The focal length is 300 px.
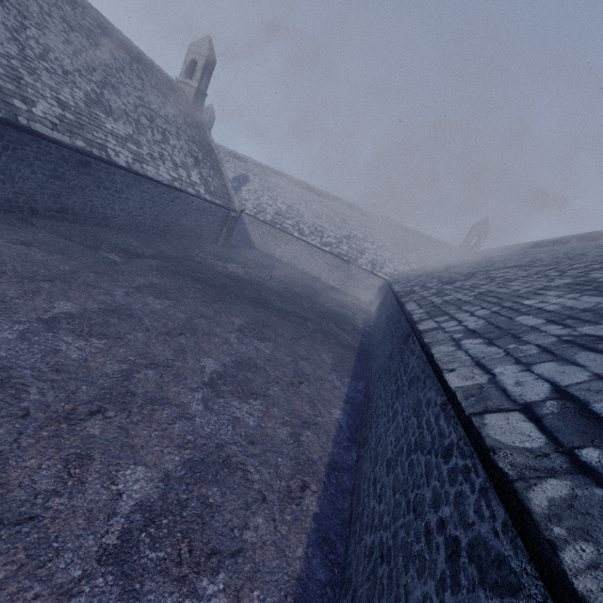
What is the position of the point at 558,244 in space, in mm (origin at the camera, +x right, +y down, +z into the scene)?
(12980, -2882, 15242)

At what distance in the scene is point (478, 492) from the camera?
2104mm

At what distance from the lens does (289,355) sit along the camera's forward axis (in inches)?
369

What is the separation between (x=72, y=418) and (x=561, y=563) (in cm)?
513

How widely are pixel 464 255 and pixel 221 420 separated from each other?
29.0 metres

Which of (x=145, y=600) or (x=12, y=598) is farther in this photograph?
(x=145, y=600)

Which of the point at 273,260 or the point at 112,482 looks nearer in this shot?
the point at 112,482

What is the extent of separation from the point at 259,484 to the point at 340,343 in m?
8.86

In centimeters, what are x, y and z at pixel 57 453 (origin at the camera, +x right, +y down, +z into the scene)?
(-293, 183, 362)

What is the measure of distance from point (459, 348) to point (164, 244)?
50.5ft

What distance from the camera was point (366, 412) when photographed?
7.39 metres

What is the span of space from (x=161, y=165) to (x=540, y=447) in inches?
717

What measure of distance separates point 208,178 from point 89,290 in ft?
49.7

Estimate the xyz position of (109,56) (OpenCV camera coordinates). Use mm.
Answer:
(-9415, -12052, 14805)

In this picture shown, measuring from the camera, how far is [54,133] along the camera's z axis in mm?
10227

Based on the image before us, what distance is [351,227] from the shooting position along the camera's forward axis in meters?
33.4

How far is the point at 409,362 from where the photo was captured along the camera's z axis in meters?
5.73

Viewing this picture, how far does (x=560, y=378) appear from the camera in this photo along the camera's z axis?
8.06 ft

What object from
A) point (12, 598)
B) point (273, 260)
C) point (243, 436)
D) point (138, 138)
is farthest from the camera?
point (273, 260)

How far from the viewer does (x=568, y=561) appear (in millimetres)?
1141

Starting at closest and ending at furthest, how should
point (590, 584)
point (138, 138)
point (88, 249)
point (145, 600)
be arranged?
1. point (590, 584)
2. point (145, 600)
3. point (88, 249)
4. point (138, 138)

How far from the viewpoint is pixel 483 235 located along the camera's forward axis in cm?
3259
